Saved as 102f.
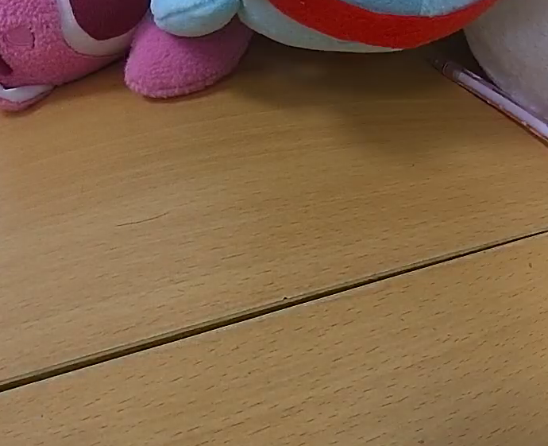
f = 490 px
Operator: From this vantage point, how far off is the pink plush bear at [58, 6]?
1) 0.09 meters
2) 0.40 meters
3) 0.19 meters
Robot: 3
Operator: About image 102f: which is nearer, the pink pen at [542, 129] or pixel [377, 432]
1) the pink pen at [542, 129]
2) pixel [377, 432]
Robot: 2
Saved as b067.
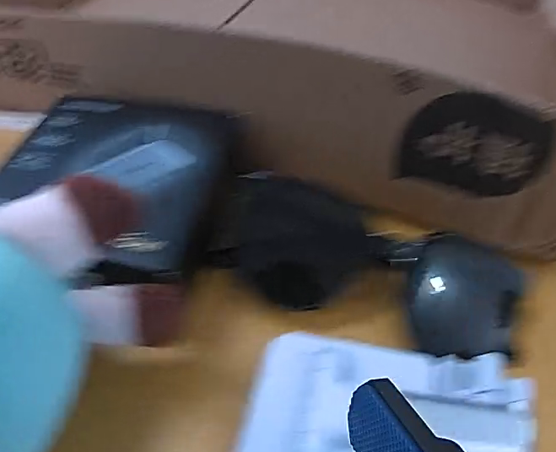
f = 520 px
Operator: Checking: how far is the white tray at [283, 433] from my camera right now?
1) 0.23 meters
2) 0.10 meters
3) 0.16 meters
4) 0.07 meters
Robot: 3
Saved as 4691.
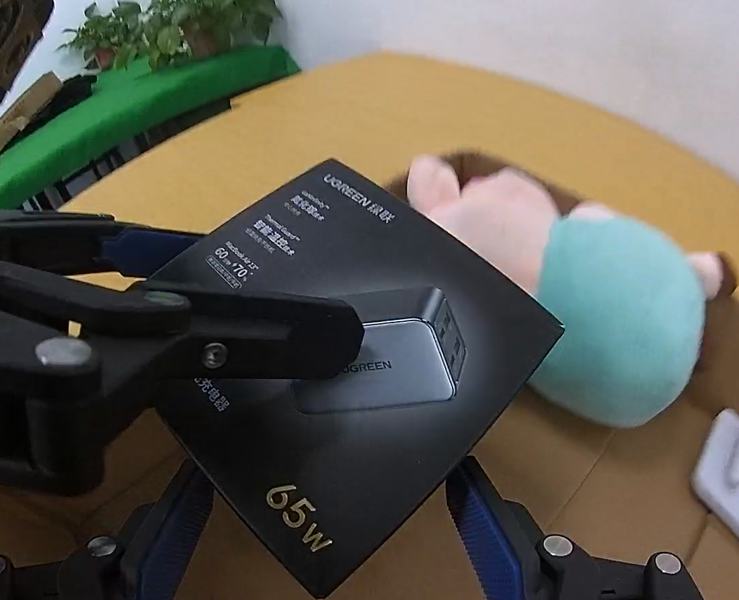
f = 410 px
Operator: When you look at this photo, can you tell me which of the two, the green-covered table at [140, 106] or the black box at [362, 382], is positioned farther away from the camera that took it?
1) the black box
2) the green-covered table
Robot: 2
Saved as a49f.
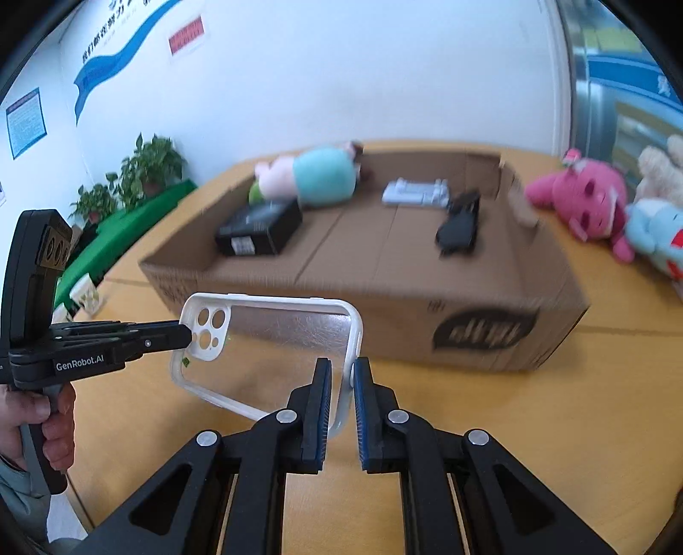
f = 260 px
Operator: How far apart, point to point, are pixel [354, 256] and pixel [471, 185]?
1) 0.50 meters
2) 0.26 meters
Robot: 2
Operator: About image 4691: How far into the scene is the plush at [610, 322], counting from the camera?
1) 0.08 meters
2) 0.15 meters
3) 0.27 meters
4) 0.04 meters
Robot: 2
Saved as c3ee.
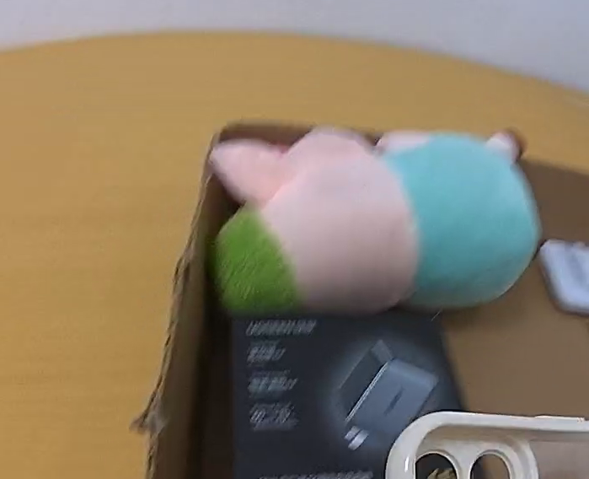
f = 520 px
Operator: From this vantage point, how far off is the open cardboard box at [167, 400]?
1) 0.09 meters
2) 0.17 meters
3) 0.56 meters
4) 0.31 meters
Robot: 2
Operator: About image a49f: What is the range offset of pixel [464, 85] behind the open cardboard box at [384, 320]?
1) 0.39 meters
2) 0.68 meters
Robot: 1
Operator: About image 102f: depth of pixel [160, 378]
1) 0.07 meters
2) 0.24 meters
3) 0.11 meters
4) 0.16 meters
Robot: 3
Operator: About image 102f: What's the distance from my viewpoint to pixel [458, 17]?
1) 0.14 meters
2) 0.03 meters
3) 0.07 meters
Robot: 1
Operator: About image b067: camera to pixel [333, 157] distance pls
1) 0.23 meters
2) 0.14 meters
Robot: 1
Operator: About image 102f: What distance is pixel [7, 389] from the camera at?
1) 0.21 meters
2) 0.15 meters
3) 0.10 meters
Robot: 3
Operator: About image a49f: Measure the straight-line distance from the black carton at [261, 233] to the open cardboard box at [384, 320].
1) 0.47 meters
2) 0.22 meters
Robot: 2
